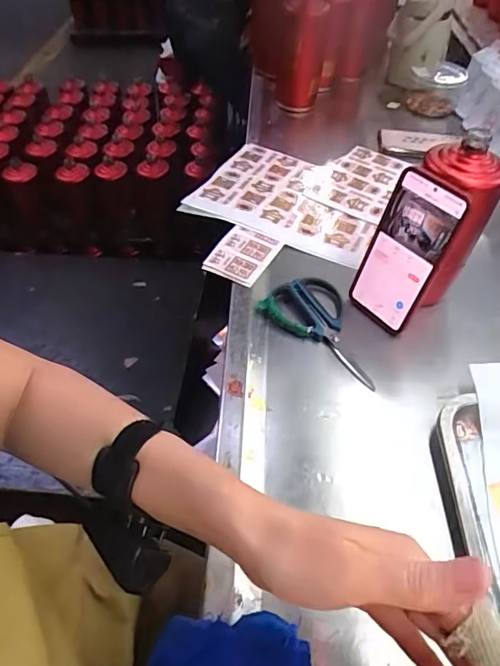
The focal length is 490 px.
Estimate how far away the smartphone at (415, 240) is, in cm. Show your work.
Opposite edges: (440, 181), (368, 316)
True size across the view ~ 16.3 cm
Size in the image = sqrt((440 - 368)**2 + (316 - 181)**2) = 153 px
Depth = focal length * true size / size in the image = 490 * 16.3 / 153 = 52.2 cm
